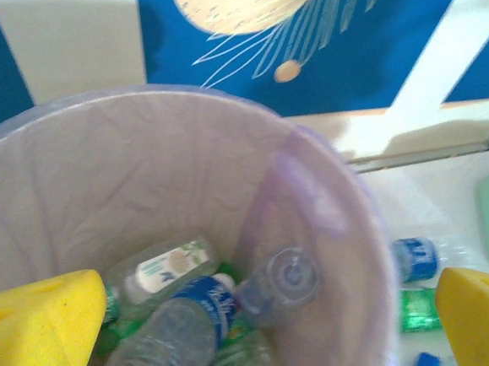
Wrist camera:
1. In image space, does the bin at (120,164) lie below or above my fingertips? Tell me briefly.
The bin at (120,164) appears above the fingertips in the picture.
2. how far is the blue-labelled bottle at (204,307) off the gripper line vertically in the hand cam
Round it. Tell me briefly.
Looks like 17 centimetres down.
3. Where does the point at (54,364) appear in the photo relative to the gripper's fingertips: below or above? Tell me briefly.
In the photo, the point at (54,364) is below the gripper's fingertips.
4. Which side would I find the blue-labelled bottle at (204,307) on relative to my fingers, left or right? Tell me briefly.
Left, no doubt.
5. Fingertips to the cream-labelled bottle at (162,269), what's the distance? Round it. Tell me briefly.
I estimate 27 centimetres.
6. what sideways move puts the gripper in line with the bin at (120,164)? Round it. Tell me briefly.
13 centimetres to the left or so.
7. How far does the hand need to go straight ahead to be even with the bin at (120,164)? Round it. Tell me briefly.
19 centimetres from the fingertips.
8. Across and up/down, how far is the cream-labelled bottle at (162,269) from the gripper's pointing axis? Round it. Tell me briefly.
Go 11 centimetres to the left and 17 centimetres down.
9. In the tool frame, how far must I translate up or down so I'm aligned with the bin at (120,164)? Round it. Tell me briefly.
It's 6 centimetres down in the gripper's frame.
